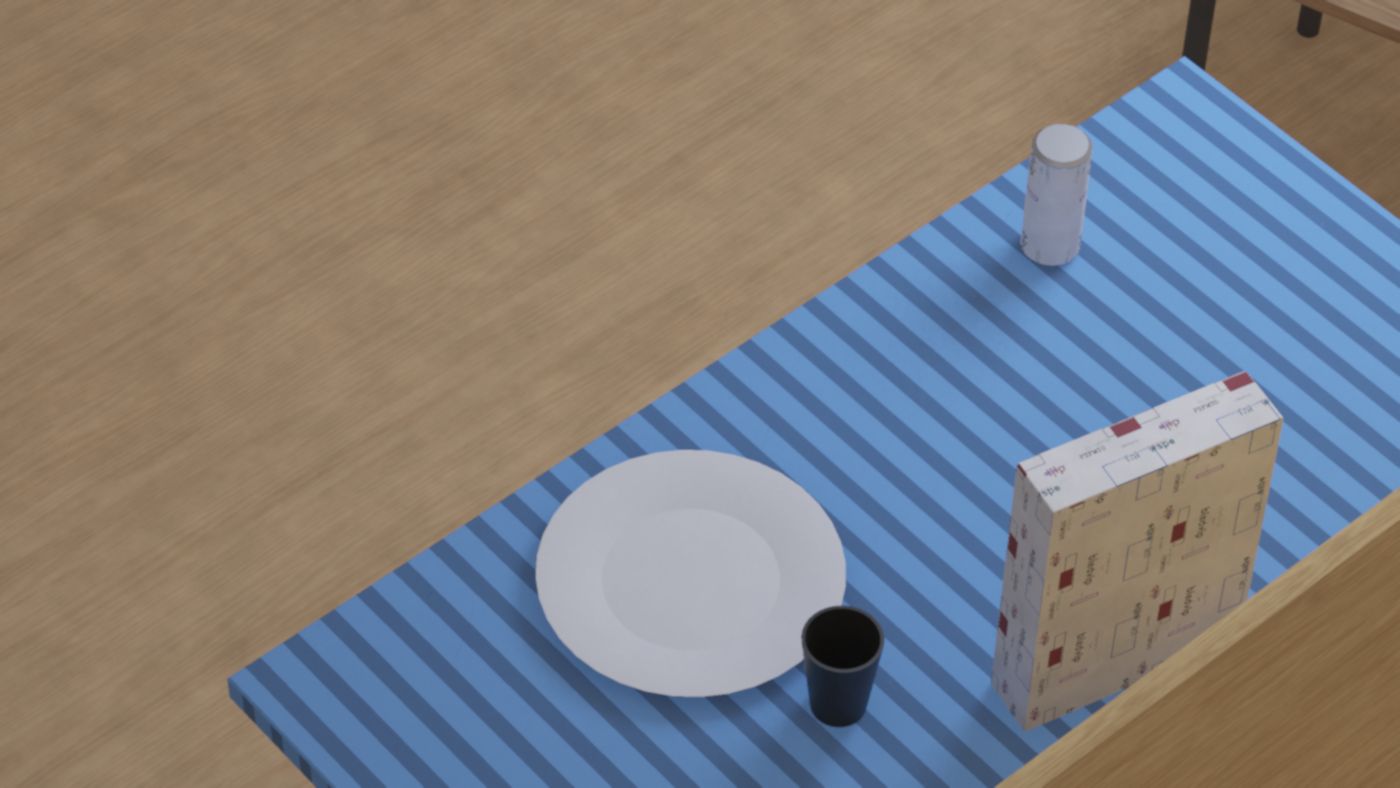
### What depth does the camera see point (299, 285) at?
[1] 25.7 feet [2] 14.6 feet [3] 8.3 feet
2

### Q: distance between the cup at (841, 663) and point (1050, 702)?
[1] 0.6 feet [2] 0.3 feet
1

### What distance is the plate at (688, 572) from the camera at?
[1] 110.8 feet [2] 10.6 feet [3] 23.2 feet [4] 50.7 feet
2

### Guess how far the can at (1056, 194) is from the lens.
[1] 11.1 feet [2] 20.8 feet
1

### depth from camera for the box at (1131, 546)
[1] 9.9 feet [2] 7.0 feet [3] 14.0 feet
1

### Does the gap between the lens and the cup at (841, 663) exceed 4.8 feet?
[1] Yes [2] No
1

